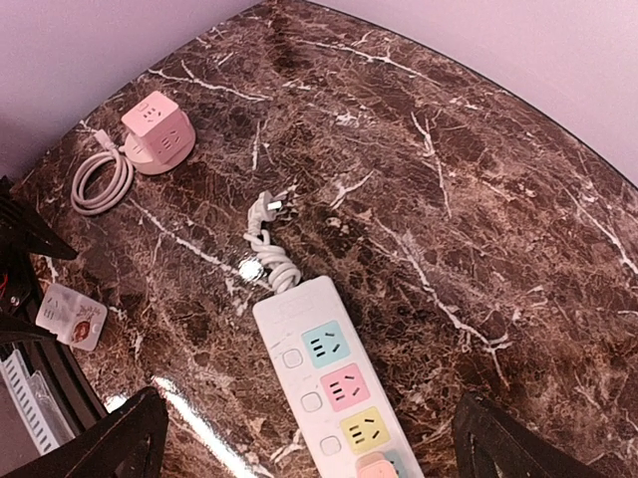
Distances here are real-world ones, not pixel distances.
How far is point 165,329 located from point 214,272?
0.082 m

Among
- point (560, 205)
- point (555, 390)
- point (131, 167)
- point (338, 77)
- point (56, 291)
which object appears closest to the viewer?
point (555, 390)

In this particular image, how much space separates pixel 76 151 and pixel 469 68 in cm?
69.1

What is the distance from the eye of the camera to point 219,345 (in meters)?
0.323

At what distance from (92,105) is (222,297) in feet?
1.650

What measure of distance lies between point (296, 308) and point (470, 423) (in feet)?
0.753

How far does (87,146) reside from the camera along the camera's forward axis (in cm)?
47.2

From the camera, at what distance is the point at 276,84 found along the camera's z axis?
48.5cm

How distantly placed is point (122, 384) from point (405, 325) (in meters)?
0.304

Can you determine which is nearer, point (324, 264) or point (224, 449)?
point (224, 449)

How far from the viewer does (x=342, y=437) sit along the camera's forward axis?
0.825 ft

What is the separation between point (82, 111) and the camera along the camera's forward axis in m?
0.529

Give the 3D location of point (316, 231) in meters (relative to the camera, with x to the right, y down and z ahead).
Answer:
(0.007, -0.009, 0.370)

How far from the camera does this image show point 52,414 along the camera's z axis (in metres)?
0.288

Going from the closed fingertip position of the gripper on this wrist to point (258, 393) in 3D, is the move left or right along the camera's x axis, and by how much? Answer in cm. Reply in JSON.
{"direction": "left", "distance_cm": 4.9}

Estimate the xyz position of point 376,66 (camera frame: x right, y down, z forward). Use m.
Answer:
(0.106, -0.277, 0.491)

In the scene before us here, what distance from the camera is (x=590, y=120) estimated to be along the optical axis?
0.392 m

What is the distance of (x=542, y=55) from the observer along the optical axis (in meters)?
0.386

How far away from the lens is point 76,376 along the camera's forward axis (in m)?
0.311

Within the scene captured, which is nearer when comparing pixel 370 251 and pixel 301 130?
pixel 370 251

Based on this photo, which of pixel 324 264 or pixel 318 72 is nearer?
pixel 324 264

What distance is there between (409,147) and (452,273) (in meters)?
0.171

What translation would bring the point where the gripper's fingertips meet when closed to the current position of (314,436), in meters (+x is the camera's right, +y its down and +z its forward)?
(0.004, 0.112, 0.160)

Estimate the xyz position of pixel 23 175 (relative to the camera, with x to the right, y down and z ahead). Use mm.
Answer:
(-527, -118, 468)

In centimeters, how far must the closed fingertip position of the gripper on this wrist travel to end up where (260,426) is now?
23.3

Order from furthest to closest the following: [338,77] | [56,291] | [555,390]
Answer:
[338,77] > [56,291] > [555,390]

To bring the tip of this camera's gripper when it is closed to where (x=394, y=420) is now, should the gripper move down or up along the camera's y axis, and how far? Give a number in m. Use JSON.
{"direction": "down", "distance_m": 0.100}
